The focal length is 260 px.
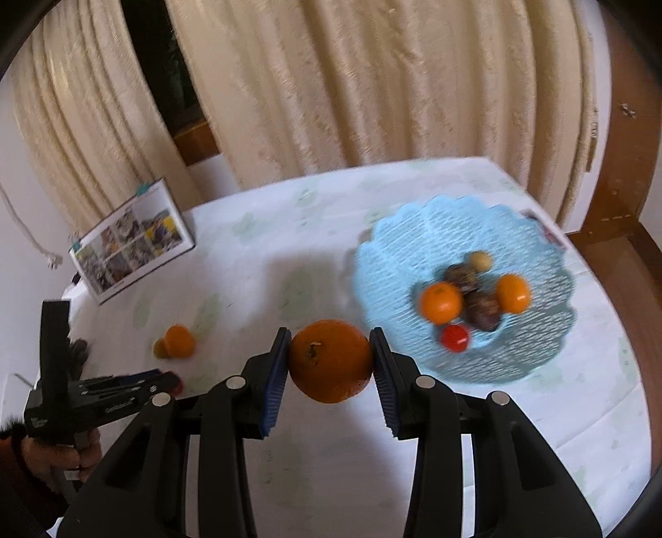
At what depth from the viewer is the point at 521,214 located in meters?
0.294

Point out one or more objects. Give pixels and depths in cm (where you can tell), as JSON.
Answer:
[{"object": "small red tomato", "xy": [454, 337], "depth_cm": 18.9}, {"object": "blue lace fruit basket", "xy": [534, 352]}]

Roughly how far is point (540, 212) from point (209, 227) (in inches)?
23.13

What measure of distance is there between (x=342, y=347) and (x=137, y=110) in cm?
77.1

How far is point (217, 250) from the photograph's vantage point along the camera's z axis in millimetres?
390

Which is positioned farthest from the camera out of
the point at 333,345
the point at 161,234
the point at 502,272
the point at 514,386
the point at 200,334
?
the point at 161,234

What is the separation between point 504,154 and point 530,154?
9.3 centimetres

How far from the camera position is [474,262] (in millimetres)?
241

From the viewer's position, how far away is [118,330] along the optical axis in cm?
32.2

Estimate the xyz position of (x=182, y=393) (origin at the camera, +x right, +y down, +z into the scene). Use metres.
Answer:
(-0.163, 0.137, 0.228)

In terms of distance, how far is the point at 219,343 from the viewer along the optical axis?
0.873ft

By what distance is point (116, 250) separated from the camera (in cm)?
36.7

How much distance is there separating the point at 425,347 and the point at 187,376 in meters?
0.256

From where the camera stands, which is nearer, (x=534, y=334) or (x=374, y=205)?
(x=534, y=334)

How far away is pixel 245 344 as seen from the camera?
0.259 metres

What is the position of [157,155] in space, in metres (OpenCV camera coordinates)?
(-0.480, -0.327, 0.544)

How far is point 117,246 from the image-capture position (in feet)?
1.198

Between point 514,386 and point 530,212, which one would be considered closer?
point 514,386
